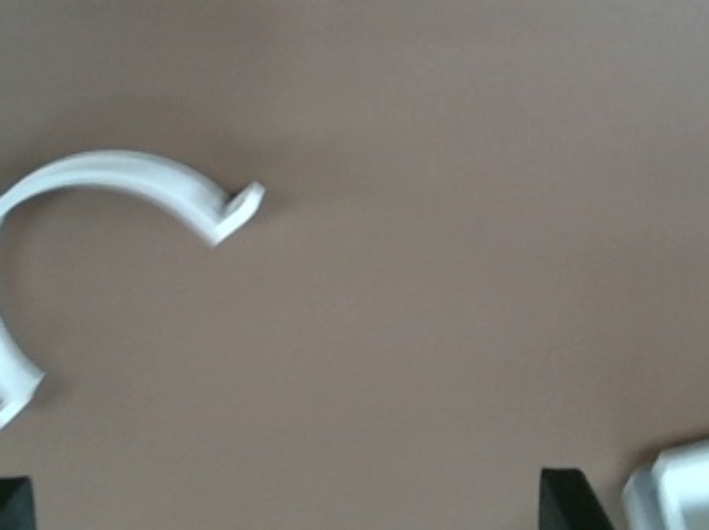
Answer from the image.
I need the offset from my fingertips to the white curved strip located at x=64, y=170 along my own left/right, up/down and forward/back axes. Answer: The displacement from the fingertips to the white curved strip located at x=64, y=170 in the end-effector frame is 0.134 m left, 0.037 m up and 0.277 m forward.
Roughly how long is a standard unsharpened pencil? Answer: A standard unsharpened pencil is about 19 centimetres long.
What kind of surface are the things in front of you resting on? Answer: A plain brown surface
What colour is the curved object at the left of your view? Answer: White
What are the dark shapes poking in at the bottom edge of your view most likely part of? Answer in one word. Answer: Gripper
